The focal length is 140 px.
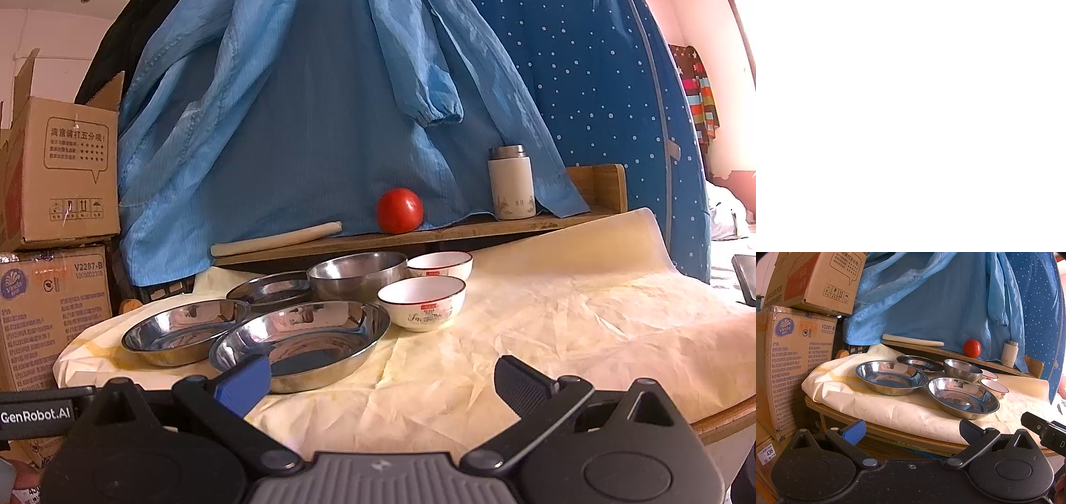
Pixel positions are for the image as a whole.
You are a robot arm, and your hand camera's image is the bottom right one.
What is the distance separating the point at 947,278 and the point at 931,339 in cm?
26.6

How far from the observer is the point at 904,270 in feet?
1.120

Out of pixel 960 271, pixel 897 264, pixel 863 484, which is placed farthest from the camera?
pixel 960 271

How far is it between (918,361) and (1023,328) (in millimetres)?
469

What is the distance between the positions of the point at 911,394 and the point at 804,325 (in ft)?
0.885

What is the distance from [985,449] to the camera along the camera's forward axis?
0.068m

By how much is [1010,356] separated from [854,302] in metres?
0.566

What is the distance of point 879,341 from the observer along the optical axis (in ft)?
1.623

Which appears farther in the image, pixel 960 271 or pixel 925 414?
pixel 960 271

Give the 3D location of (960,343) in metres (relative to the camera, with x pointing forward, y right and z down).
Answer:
(0.527, 0.188, -0.162)

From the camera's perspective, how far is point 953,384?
35.1 centimetres

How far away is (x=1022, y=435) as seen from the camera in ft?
0.246

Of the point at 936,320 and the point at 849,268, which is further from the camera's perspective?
the point at 936,320

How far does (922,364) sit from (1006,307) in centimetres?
41.8

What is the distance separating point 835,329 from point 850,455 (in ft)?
1.188

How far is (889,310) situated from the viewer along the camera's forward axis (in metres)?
0.461

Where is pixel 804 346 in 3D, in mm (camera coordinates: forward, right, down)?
(235, -229, -81)

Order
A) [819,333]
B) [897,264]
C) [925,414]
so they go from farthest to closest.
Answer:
[897,264]
[819,333]
[925,414]

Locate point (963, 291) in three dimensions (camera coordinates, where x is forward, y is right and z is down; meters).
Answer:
(0.450, 0.196, -0.361)

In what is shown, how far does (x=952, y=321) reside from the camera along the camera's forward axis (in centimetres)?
50.6

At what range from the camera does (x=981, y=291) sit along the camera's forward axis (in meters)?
0.401

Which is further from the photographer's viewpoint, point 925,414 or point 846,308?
point 846,308

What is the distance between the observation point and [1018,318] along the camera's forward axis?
428 millimetres
